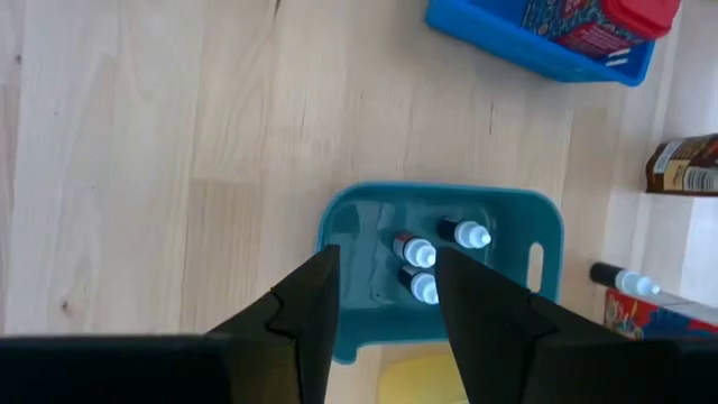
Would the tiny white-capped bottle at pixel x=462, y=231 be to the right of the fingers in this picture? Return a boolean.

true

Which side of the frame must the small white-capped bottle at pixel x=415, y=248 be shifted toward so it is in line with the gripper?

left

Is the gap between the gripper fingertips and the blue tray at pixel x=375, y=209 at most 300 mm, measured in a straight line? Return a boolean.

true

